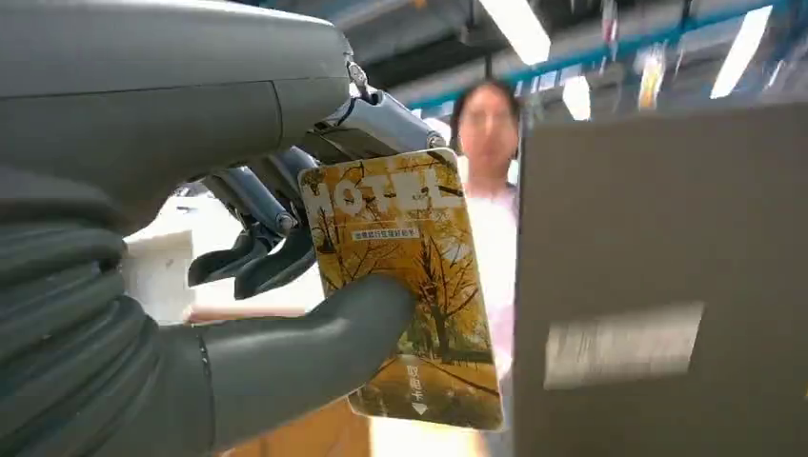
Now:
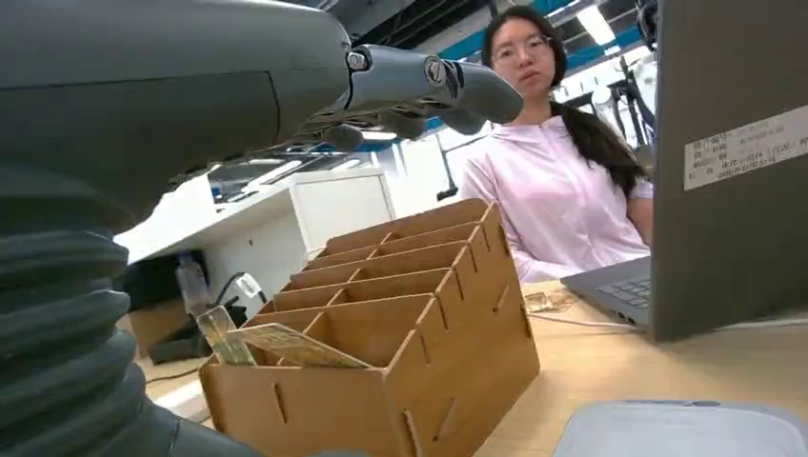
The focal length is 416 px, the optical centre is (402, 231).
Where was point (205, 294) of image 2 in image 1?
hidden
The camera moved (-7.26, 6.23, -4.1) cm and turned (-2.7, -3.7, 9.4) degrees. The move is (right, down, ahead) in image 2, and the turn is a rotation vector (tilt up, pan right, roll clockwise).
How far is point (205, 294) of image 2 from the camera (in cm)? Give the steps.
Match in image 1: hidden, so can't triangulate
Depth by eye ≈ 114.9 cm
